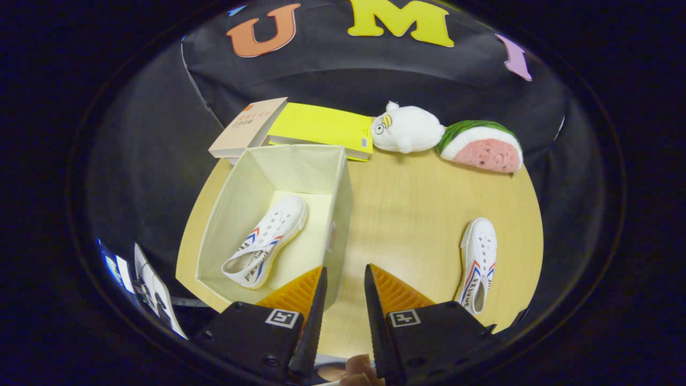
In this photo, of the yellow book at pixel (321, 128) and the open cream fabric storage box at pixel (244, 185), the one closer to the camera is the open cream fabric storage box.
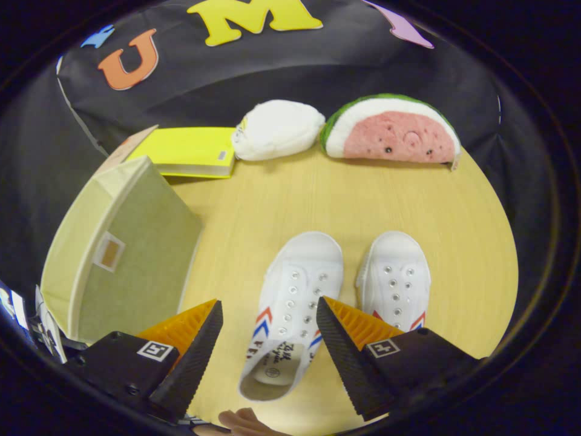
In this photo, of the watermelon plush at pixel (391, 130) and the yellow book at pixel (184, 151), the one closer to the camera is the watermelon plush.
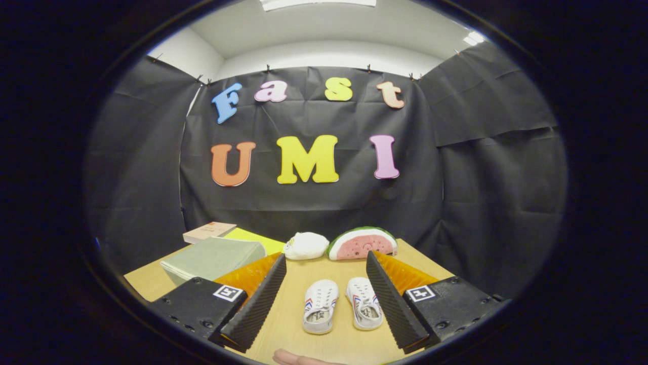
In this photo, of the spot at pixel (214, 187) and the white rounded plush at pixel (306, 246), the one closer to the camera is the white rounded plush at pixel (306, 246).
